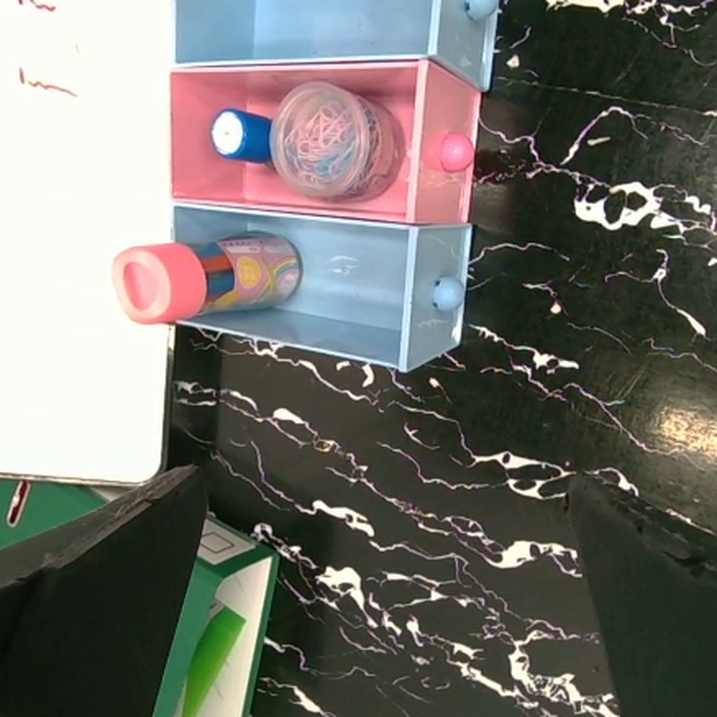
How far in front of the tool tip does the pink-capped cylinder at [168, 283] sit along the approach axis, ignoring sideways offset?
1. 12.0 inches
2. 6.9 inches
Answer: 2.
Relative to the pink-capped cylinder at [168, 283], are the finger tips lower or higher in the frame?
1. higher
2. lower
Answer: 2.
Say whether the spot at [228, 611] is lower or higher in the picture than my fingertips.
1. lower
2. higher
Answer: 1.
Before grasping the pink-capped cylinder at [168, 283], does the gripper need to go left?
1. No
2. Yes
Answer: 2.
